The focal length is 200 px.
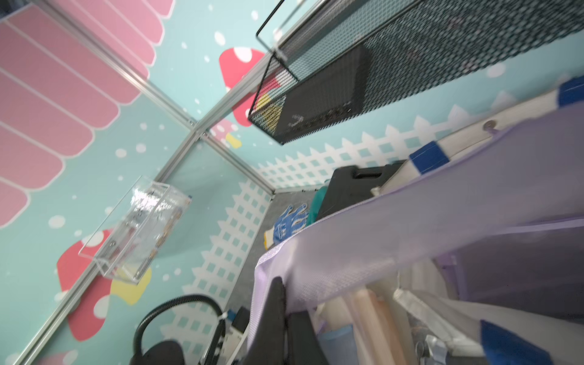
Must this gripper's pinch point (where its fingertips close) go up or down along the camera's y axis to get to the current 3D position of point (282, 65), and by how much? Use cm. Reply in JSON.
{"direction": "up", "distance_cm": 25.2}

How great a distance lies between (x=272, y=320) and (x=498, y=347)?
20.3 cm

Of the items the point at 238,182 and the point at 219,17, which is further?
the point at 238,182

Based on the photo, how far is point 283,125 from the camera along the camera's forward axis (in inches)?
13.30

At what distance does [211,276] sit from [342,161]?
640 millimetres

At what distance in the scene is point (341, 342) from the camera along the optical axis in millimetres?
376

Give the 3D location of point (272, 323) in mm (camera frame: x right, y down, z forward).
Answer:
(-5, 45, 68)

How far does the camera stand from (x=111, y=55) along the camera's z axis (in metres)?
0.650

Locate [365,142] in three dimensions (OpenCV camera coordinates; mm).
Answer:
(205, -85, 535)

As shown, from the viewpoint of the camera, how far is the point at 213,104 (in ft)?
2.209

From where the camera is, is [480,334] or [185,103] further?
[185,103]

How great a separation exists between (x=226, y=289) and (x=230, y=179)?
42.1cm

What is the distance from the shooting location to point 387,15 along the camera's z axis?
276 millimetres

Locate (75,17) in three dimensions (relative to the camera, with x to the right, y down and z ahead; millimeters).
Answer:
(-621, -436, 597)

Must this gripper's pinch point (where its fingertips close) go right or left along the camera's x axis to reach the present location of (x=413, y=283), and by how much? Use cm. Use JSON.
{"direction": "right", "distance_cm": 13.5}

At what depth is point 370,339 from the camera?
1.126ft

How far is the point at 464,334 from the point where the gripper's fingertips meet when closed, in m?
0.178

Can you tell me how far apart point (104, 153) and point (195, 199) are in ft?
0.987

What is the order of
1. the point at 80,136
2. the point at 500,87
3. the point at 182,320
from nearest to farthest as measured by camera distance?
the point at 500,87 → the point at 80,136 → the point at 182,320

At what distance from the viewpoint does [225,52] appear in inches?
19.56

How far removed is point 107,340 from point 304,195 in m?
0.728

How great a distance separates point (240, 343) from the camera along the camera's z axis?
335 millimetres

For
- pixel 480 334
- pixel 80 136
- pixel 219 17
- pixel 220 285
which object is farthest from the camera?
pixel 220 285

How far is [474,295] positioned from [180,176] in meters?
0.831

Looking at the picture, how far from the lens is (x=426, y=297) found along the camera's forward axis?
0.197m

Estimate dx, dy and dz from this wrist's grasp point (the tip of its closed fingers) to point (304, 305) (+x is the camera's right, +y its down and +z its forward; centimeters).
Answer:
(0.6, -0.6, -2.0)

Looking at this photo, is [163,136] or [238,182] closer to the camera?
[163,136]
